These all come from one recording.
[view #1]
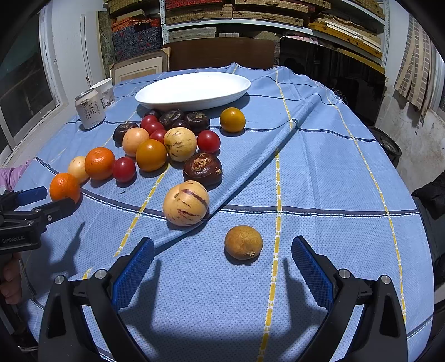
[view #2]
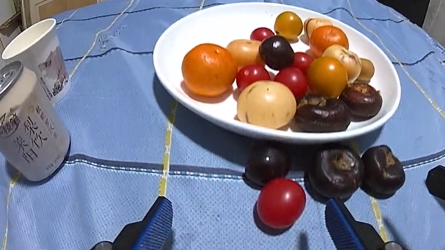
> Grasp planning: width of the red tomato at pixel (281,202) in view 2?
Roughly 0.028 meters.
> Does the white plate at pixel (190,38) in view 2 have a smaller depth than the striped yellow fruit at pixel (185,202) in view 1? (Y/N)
N.
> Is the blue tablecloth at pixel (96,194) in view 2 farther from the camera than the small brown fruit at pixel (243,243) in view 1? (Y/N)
Y.
